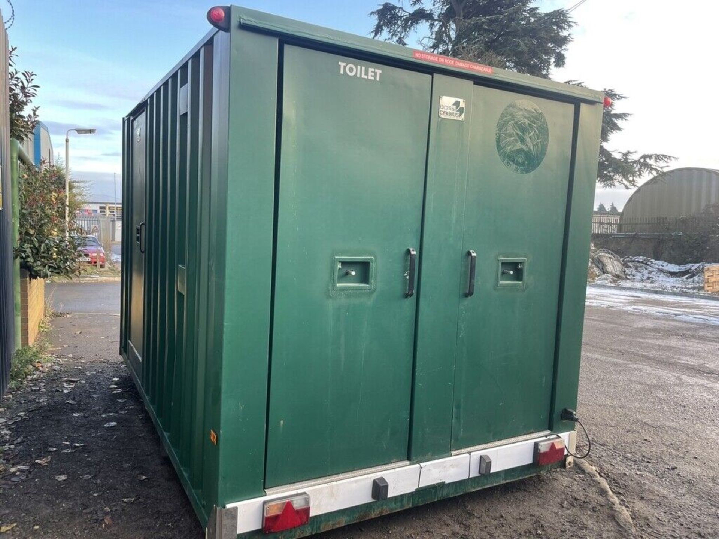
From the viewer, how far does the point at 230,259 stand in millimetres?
2578

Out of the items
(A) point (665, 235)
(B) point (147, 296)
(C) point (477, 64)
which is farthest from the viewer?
(A) point (665, 235)

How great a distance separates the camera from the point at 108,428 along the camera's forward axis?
4762mm

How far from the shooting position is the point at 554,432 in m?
3.76

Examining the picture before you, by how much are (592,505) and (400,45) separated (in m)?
3.16

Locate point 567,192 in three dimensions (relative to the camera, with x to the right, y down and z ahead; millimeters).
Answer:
(1378, -511, 3686)

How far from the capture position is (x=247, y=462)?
2.71m

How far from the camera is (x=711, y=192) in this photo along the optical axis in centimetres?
2628

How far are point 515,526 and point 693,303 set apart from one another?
1461cm

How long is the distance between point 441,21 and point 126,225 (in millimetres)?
18644

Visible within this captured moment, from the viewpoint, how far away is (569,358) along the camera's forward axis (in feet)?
12.4

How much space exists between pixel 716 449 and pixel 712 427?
0.64 m

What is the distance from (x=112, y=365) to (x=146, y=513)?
379 cm

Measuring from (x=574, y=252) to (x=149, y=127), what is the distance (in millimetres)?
3376

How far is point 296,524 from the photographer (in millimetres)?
2752

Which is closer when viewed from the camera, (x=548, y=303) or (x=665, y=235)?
(x=548, y=303)

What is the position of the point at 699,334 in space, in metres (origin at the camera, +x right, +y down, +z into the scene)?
(6.29, 1.20, 10.32)

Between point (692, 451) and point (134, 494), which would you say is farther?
point (692, 451)

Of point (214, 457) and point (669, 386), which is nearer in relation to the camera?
point (214, 457)

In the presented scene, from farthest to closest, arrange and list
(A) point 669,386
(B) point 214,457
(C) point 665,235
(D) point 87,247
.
(C) point 665,235, (D) point 87,247, (A) point 669,386, (B) point 214,457

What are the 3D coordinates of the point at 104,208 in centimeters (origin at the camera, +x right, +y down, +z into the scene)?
(-2487, -593, 5431)

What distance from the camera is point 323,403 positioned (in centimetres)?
295

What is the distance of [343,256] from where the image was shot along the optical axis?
2.90 m
